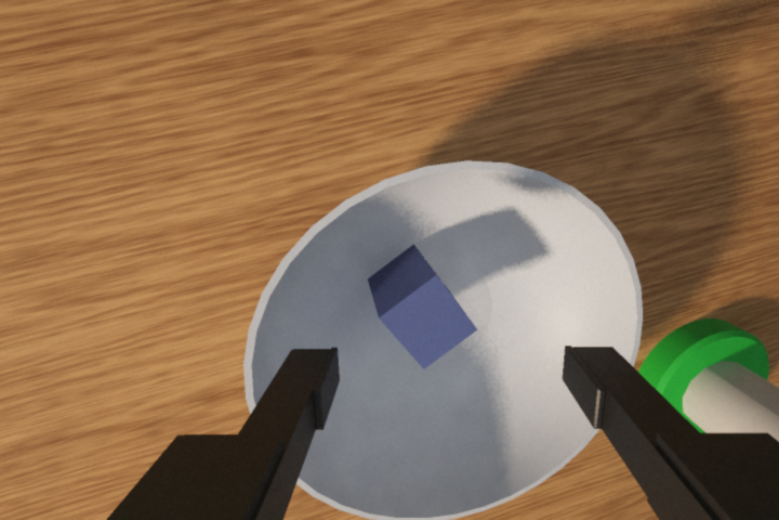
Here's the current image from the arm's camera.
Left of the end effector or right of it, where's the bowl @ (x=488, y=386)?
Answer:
right
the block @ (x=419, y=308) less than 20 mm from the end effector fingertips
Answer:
no
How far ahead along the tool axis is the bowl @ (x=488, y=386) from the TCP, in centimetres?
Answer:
10.4
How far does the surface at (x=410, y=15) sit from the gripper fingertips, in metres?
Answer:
0.152
